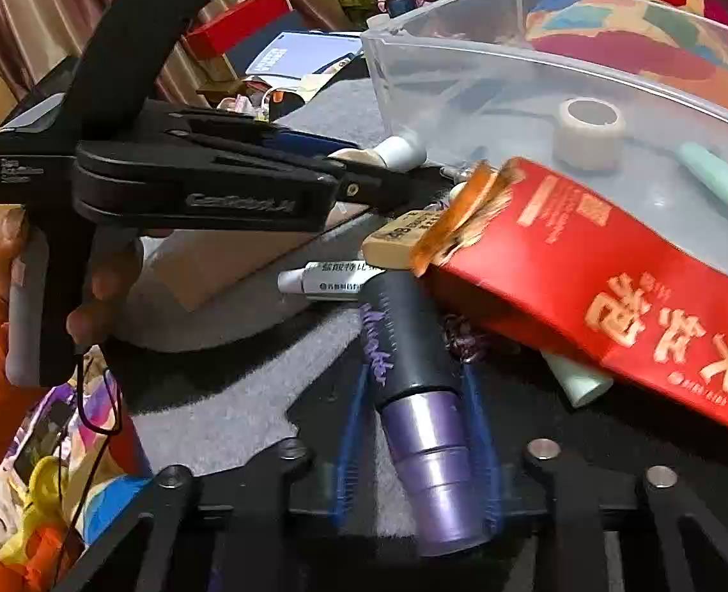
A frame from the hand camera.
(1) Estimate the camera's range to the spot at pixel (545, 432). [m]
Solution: Approximately 0.11 metres.
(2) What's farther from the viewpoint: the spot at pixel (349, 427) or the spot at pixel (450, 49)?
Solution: The spot at pixel (450, 49).
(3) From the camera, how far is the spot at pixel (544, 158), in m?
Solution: Approximately 0.14 metres.
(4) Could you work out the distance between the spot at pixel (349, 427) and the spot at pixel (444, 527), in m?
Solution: Approximately 0.03 metres.
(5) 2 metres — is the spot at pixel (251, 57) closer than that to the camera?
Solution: Yes.
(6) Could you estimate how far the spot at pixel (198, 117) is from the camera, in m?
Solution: Approximately 0.15 metres.
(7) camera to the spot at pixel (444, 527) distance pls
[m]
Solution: Approximately 0.08 metres.
